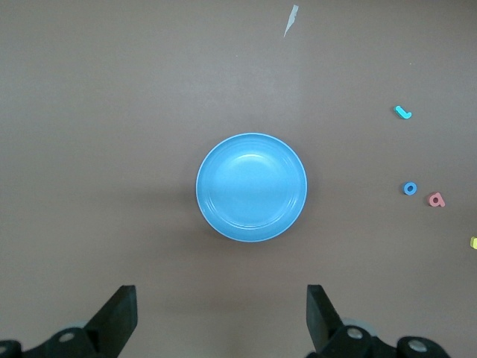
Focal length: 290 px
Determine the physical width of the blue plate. approx. 19.7 centimeters
